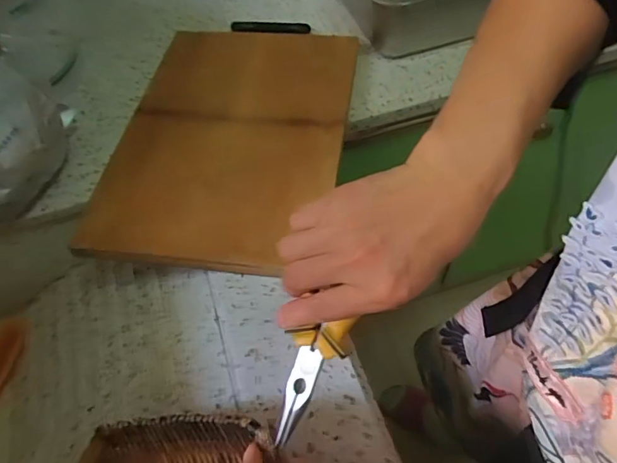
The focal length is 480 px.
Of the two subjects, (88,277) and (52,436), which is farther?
(88,277)

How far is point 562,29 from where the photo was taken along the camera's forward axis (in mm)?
265

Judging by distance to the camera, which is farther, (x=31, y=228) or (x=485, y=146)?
(x=31, y=228)

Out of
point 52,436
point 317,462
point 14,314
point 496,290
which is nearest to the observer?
point 317,462

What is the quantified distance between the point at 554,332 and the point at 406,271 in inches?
3.91

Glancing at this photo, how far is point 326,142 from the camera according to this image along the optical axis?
577mm

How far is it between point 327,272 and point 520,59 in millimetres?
161

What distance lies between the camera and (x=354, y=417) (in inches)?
16.34

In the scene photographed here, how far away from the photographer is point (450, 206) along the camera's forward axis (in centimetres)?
27.1

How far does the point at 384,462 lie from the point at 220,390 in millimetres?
164

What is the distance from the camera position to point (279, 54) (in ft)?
2.19

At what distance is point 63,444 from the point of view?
0.56 m

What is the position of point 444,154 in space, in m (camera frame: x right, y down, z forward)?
(0.079, -0.045, 0.276)

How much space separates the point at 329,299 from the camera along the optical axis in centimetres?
28.7

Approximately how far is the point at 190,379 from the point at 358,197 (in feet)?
0.99

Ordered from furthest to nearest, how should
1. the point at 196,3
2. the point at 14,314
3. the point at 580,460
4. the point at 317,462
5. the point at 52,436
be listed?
the point at 196,3 > the point at 14,314 > the point at 52,436 > the point at 317,462 > the point at 580,460

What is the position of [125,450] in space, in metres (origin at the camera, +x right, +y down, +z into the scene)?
(-0.152, 0.182, 0.397)

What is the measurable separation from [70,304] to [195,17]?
48.7cm

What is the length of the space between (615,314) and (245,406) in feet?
0.99

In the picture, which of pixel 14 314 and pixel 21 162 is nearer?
pixel 21 162

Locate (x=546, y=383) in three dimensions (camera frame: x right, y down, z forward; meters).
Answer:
(0.142, 0.091, 0.284)

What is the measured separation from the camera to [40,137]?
0.52m

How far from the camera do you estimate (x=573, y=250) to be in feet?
0.87
